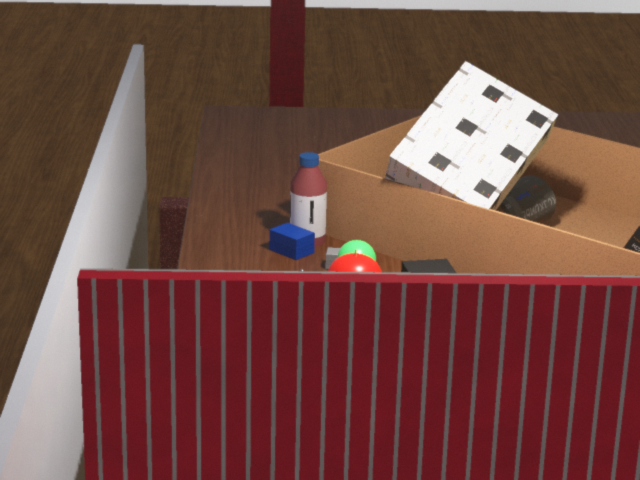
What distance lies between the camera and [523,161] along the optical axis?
87.41 inches

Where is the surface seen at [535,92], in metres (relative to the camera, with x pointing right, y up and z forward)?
(0.798, 0.546, 5.566)

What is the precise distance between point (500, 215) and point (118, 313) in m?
1.032

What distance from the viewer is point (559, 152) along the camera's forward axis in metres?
2.512

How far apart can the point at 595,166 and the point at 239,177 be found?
23.78 inches

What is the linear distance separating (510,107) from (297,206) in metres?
0.355

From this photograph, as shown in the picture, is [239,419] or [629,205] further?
[629,205]

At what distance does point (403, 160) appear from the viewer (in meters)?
2.201

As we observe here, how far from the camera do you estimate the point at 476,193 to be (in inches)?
85.94

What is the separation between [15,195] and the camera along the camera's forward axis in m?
4.454

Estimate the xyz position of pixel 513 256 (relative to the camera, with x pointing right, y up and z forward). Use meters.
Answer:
(0.275, -0.023, 2.139)

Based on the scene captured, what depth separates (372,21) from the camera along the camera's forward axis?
6496 mm

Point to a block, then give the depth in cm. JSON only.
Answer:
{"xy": [291, 241], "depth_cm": 225.8}

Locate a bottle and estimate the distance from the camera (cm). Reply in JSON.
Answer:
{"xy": [309, 197], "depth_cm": 228.1}

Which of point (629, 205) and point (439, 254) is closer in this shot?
point (439, 254)

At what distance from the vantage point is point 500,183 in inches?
86.44

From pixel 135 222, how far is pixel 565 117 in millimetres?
865

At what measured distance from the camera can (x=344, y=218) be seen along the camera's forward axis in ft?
7.629

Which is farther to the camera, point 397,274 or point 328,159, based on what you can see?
point 328,159
